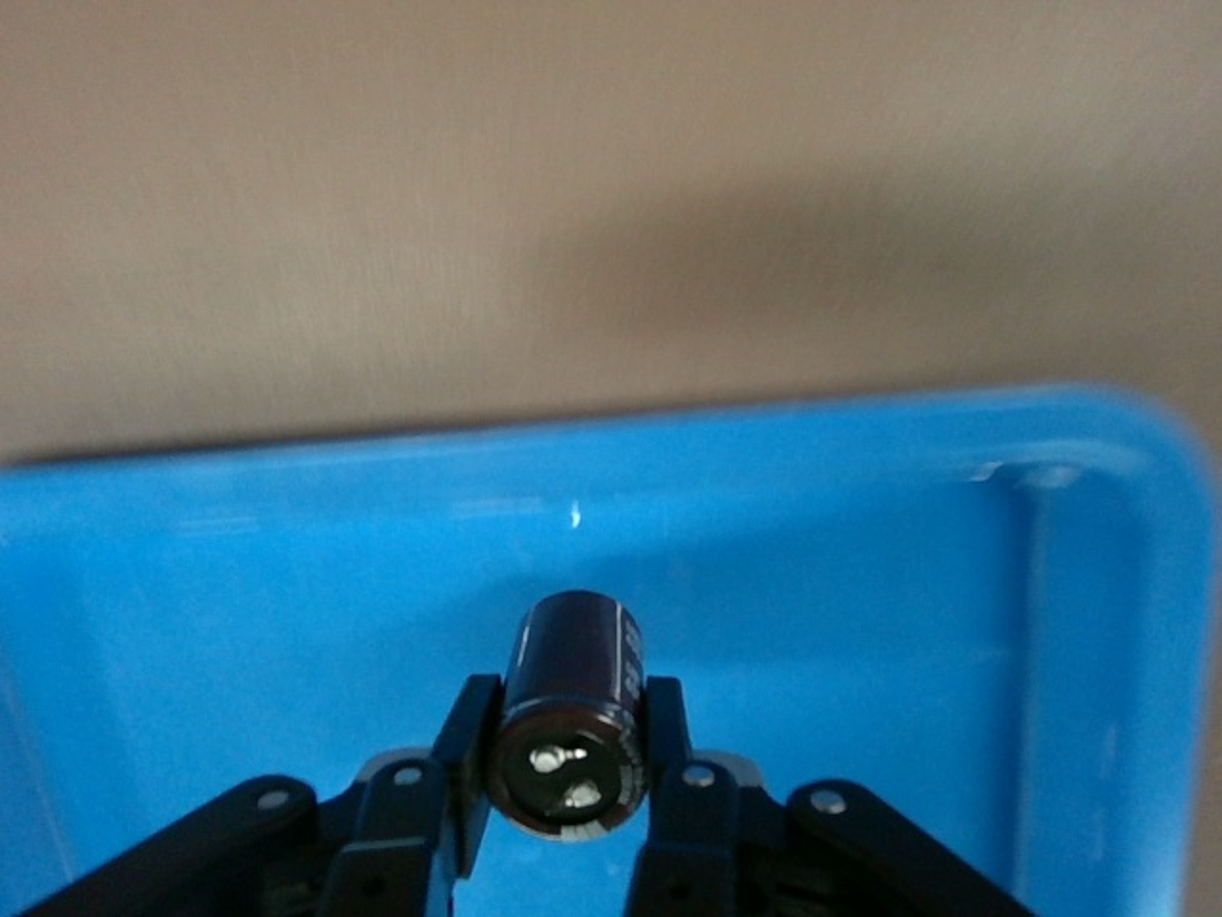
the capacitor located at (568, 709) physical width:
0.027 metres
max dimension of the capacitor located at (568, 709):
0.052 metres
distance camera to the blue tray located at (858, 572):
0.194 metres
